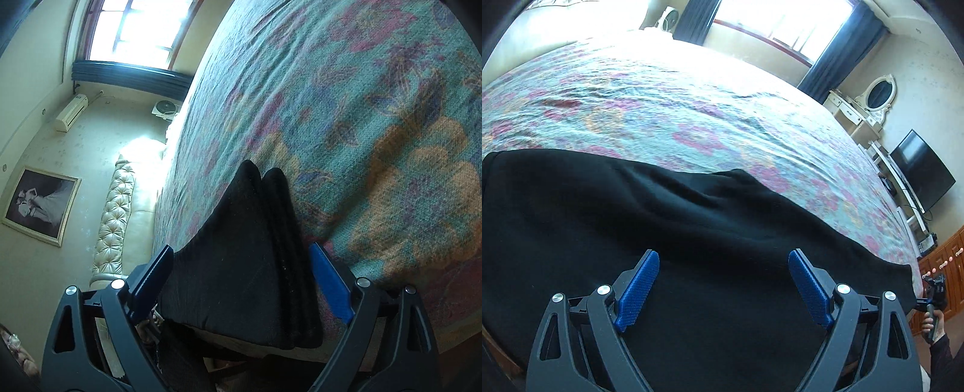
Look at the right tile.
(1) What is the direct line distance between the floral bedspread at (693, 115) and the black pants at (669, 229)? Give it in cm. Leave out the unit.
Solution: 25
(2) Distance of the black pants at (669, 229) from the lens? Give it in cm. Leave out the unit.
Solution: 14
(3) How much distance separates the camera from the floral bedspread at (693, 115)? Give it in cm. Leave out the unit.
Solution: 31
